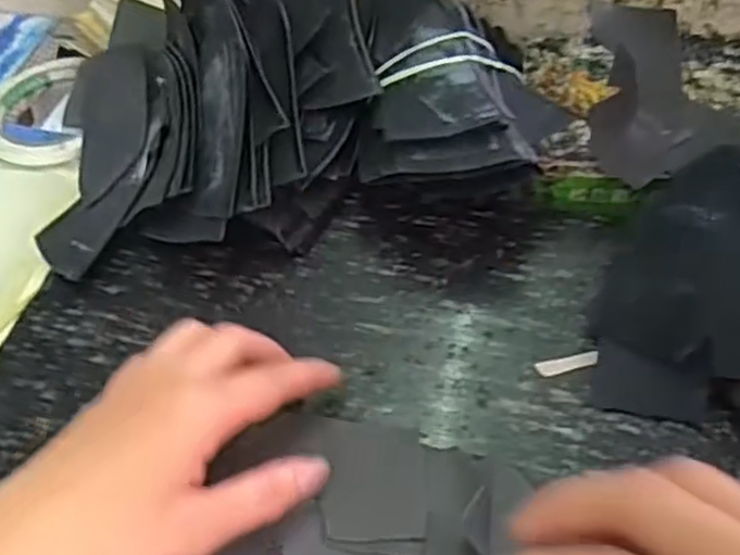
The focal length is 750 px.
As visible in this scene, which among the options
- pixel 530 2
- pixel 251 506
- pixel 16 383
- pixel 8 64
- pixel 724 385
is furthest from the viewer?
pixel 8 64

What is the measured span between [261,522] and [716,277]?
0.22m

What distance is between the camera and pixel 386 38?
41.1 cm

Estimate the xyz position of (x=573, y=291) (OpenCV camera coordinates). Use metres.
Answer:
(0.101, 0.007, 0.372)

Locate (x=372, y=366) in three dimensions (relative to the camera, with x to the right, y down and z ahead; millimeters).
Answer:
(1, 42, 357)

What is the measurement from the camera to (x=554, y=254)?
0.39 metres

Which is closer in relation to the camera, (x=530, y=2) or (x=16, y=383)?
(x=16, y=383)

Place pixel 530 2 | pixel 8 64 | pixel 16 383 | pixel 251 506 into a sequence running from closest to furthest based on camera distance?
pixel 251 506 < pixel 16 383 < pixel 530 2 < pixel 8 64

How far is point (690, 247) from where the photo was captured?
1.120 feet

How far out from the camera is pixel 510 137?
36.4cm

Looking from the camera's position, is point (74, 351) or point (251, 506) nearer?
point (251, 506)

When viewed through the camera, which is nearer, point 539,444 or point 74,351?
point 539,444

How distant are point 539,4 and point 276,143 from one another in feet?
0.64

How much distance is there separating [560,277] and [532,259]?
0.02 metres

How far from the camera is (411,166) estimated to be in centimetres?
36.3

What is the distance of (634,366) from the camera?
0.33m

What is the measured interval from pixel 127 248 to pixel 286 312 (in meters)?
0.10

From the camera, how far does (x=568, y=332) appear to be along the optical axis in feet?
1.18

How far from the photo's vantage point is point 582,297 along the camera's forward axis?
0.37 metres

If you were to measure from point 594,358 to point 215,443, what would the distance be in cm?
17.7

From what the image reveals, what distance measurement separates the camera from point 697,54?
43.2 cm

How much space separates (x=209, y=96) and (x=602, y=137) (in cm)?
21.0

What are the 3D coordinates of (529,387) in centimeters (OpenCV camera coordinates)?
(7.4, 5.0, 34.6)
